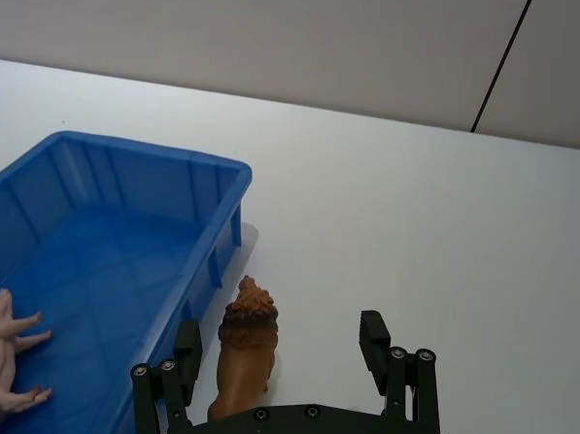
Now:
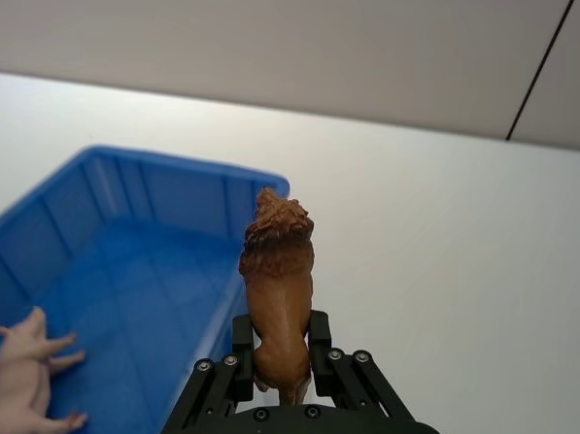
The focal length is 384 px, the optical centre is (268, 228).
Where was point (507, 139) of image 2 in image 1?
[472, 131]
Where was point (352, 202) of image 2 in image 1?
[317, 190]
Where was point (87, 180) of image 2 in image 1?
[55, 164]
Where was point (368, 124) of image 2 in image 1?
[339, 114]
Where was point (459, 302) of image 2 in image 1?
[410, 286]
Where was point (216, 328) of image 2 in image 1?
[171, 307]
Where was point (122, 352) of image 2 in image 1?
[88, 332]
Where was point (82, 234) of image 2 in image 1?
[50, 218]
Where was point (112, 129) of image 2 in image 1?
[84, 114]
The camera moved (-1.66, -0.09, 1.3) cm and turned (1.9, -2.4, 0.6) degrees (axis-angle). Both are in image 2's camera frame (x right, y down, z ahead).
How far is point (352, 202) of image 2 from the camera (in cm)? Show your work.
In image 1: (317, 190)
Lens distortion: small
With the camera's turn undone = (317, 190) rotated by (-1.9, 2.4, -0.6) degrees = (333, 202)
Disparity in x = 333 - 352 = -19 px
Pixels from centre = 333 - 268 = 65 px
Depth = (focal length · move right - pixels from centre · move ahead) / disparity = (384 · (-1.66) - 65 · 1.3) / (-19) = (-637.44 - 84.5) / (-19) = -721.94 / (-19) = 38.0 cm
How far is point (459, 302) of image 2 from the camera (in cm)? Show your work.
In image 1: (410, 286)
Lens distortion: small
With the camera's turn undone = (410, 286) rotated by (-1.9, 2.4, -0.6) degrees = (430, 299)
Disparity in x = 430 - 459 = -29 px
Pixels from centre = 430 - 268 = 162 px
Depth = (focal length · move right - pixels from centre · move ahead) / disparity = (384 · (-1.66) - 162 · 1.3) / (-29) = (-637.44 - 210.6) / (-29) = -848.04 / (-29) = 29.2 cm
